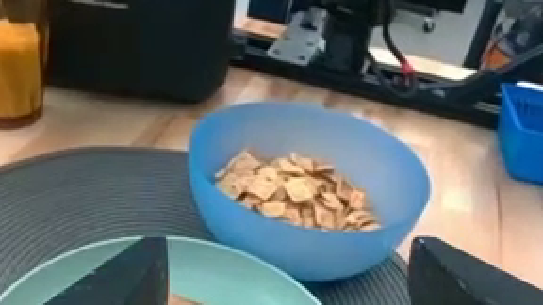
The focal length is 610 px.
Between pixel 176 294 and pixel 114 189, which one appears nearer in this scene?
pixel 176 294

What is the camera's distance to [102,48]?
58.5 centimetres

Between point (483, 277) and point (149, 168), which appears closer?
point (483, 277)

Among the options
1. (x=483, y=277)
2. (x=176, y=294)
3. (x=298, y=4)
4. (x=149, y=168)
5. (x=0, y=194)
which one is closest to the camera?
(x=483, y=277)

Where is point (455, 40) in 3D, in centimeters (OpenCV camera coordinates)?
(87.9, -54.1, 300.2)

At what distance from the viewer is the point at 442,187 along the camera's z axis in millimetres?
568

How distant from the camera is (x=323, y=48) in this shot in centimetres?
72.9

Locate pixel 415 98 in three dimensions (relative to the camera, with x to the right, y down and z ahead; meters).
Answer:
(0.162, -0.061, 0.705)

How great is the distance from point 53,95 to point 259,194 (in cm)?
27.1

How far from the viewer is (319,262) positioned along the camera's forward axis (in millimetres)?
387

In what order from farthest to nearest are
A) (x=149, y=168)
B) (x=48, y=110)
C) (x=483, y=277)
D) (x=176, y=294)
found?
(x=48, y=110), (x=149, y=168), (x=176, y=294), (x=483, y=277)

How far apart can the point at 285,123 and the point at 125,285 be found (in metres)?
0.44

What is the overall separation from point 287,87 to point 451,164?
0.670 feet

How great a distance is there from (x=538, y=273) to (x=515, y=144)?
0.15 m

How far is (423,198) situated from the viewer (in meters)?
0.43

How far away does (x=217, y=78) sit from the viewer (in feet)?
2.08

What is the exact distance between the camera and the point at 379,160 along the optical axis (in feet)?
1.62

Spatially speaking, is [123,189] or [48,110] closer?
[123,189]

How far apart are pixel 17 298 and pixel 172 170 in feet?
0.69

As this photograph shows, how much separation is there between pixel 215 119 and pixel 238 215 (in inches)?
4.72

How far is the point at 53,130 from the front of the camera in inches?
21.26

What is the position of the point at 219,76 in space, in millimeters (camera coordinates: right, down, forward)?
(-55, -79, 635)

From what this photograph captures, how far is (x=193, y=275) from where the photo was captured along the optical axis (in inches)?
15.03
